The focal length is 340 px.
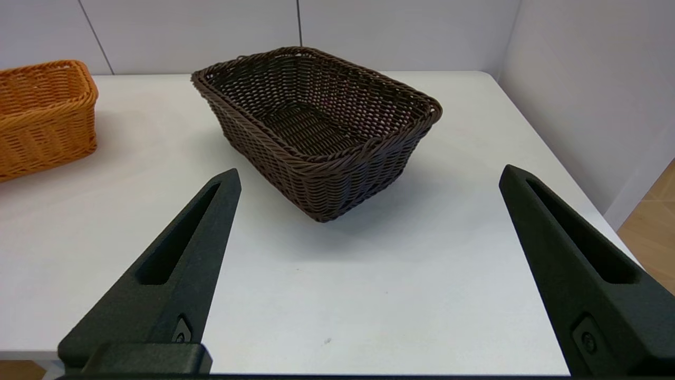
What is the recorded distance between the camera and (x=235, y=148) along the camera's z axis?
50.1 centimetres

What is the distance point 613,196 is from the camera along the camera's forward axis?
39.9 cm

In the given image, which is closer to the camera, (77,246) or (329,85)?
(77,246)

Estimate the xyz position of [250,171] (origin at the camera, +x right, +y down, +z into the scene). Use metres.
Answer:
(-0.120, -0.027, 0.465)

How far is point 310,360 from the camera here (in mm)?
271

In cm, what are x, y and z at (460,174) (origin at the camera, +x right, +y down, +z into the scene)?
(16.1, -2.3, 44.8)

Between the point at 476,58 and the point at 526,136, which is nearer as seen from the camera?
the point at 526,136

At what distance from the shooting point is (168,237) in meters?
0.089

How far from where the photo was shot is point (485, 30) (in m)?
0.642

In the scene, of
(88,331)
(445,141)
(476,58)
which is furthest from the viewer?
(476,58)

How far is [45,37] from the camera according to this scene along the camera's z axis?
686 mm

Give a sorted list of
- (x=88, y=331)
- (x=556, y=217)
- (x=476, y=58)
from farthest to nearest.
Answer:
1. (x=476, y=58)
2. (x=556, y=217)
3. (x=88, y=331)

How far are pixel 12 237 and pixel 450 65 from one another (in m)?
0.741

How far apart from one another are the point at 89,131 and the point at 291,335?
1.407 ft

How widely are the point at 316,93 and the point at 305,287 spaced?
1.075ft

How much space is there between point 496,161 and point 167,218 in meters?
0.430

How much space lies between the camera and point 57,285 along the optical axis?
332mm

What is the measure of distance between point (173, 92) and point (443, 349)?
66.1 cm

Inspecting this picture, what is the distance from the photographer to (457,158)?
475mm

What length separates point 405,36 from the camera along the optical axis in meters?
0.657

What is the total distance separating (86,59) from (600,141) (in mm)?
932

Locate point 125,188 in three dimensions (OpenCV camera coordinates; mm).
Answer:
(-280, -5, 446)
